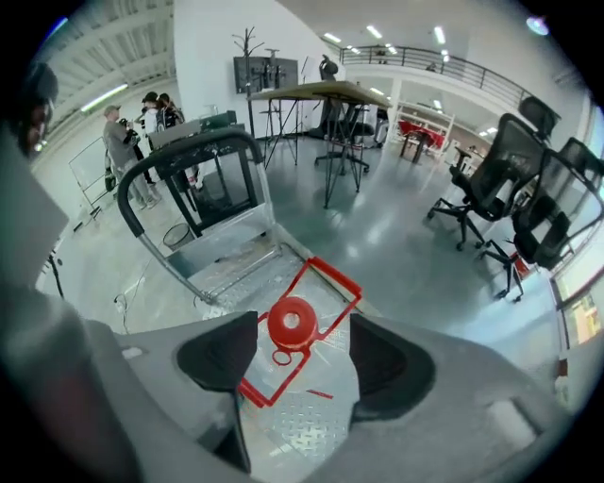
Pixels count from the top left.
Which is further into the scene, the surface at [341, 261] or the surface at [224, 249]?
the surface at [341, 261]
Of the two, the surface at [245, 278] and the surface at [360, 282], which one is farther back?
the surface at [245, 278]
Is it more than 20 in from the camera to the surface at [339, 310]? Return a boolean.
true
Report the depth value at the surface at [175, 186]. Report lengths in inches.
23.1 in
